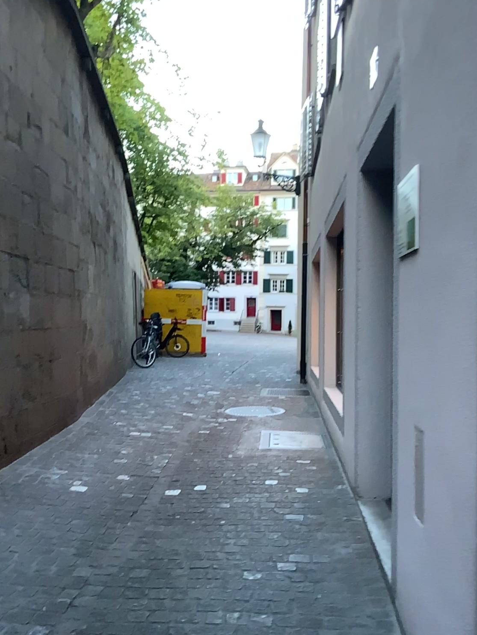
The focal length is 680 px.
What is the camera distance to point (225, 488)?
14.8ft

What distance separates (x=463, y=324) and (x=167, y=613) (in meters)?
1.80

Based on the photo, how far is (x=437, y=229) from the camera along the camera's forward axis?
2052 millimetres

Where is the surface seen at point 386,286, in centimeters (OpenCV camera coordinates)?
(86, -18, 400)

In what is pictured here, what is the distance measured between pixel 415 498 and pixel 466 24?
4.92ft

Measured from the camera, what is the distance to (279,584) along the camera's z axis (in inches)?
120

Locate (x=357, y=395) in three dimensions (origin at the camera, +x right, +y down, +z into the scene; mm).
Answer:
(786, 517, 4539)

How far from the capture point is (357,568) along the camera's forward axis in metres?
3.21

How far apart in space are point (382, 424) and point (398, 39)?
7.59 feet

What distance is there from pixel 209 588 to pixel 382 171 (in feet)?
7.54

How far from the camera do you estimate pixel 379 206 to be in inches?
159

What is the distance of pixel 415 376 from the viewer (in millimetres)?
2348

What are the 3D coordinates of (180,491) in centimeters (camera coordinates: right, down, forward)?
(-38, 114, 446)

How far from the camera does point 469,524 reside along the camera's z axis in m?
1.65

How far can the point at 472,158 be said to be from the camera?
1.63 meters

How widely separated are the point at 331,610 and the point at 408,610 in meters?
0.44

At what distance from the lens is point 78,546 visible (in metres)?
3.49
